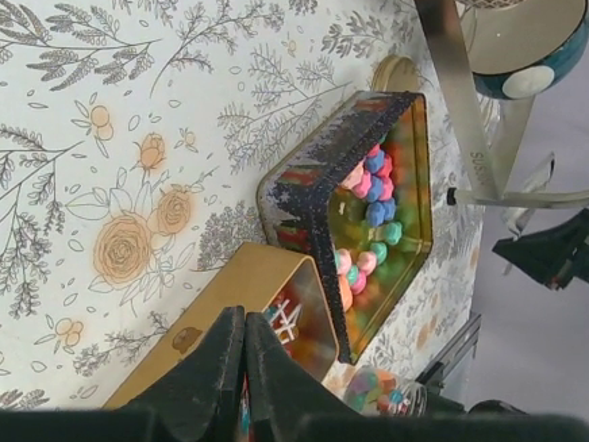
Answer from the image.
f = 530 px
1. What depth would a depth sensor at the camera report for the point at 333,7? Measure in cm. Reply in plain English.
The distance from the camera to the point at 333,7 comes out to 41.4 cm.
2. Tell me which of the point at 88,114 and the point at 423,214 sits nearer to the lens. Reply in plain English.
Of the point at 88,114 and the point at 423,214, the lower depth value goes to the point at 88,114.
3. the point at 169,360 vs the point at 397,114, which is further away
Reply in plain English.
Out of the point at 169,360 and the point at 397,114, the one further from the camera is the point at 397,114.
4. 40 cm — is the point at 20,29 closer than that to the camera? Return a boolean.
true
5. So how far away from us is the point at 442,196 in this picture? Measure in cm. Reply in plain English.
The distance between the lens and the point at 442,196 is 70.7 cm.
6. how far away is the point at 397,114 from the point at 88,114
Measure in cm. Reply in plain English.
The point at 88,114 and the point at 397,114 sit about 24.5 cm from each other.
